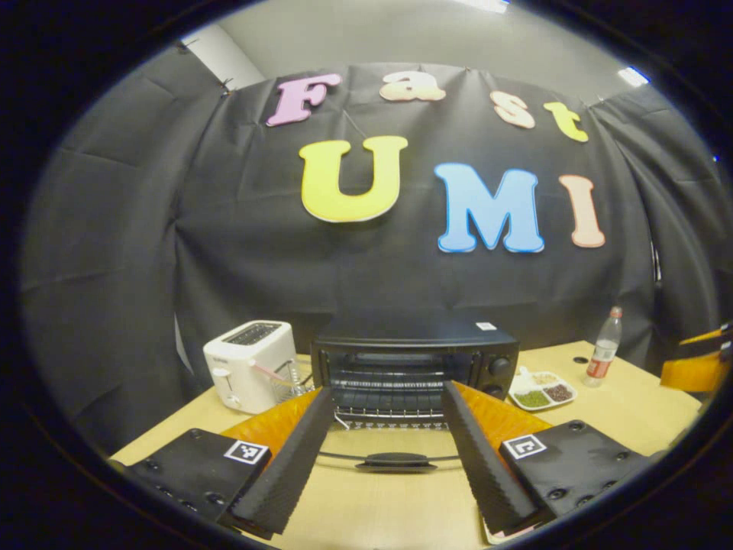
The distance between the lens and the spot at pixel column 320, row 278 is 71.6 cm.
Going straight from the spot at pixel column 405, row 350 to the spot at pixel column 320, row 278 covers 42.7 cm.
Of the spot at pixel column 305, row 440 and the spot at pixel column 362, row 179, the one sitting further away is the spot at pixel column 362, row 179.
